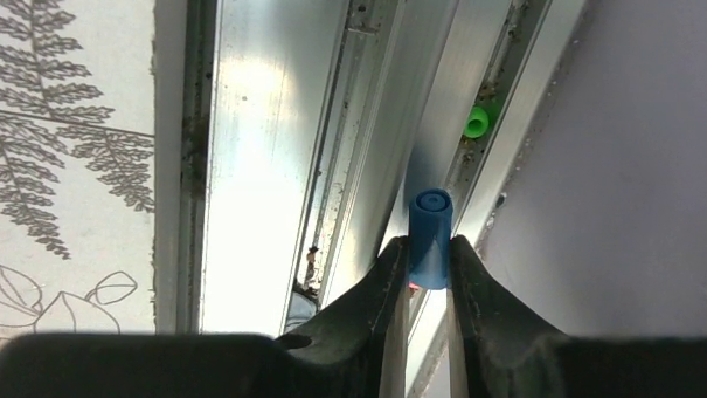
Work out how far the metal rail near x=281, y=71 is from the blue cap near x=430, y=235. Report lengths in cm. Answer in a sentence. Answer: It's about 6.0 cm.
Before I go further, how long is the blue cap in cm? Answer in a sentence. Answer: I'd guess 2.8 cm.
Let me know the depth of the metal rail. Report lengths in cm. Tell me briefly. Answer: About 9.4 cm from the camera.
i need the depth for the blue cap
Report lengths in cm. Tell me briefly. Answer: Maybe 13.4 cm.
What's the actual width across the blue cap in cm? Tell me briefly. Answer: About 1.1 cm, judging by the image.
